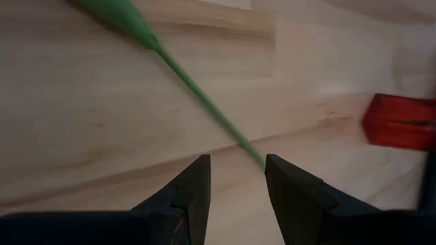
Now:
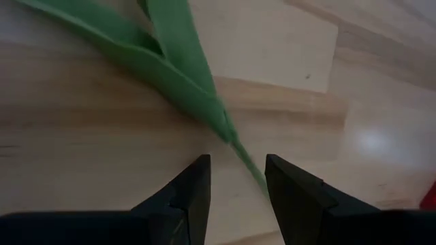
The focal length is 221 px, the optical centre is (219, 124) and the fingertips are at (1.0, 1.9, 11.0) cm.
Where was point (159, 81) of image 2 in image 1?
out of view
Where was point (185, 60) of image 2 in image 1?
out of view
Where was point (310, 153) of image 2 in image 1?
[245, 71]
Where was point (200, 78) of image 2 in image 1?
out of view
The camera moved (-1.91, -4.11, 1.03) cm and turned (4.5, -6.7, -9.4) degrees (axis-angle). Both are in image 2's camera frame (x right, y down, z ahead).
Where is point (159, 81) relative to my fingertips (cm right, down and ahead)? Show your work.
Match in image 1: out of view, so can't triangulate
Depth ≈ 9.0 cm
Right of the camera = (x - centre x) * depth / focal length = (159 - 219) * 9.0 / 221 = -2.4 cm
Down from the camera = (y - centre y) * depth / focal length = (81 - 124) * 9.0 / 221 = -1.8 cm
From the fingertips = (right, down, depth) - fingertips = (-2.4, -1.8, 9.0) - (1.0, 1.9, 11.0) = (-3.4, -3.7, -2.0) cm
Between the fingers? no
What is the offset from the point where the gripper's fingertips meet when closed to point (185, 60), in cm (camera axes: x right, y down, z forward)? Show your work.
Match in image 1: out of view, so can't triangulate
Depth ≈ 9.0 cm
Right of the camera = (x - centre x) * depth / focal length = (185 - 219) * 9.0 / 221 = -1.4 cm
Down from the camera = (y - centre y) * depth / focal length = (60 - 124) * 9.0 / 221 = -2.6 cm
From the fingertips = (right, down, depth) - fingertips = (-1.4, -2.6, 9.0) - (1.0, 1.9, 11.0) = (-2.4, -4.5, -2.0) cm
Between the fingers? no
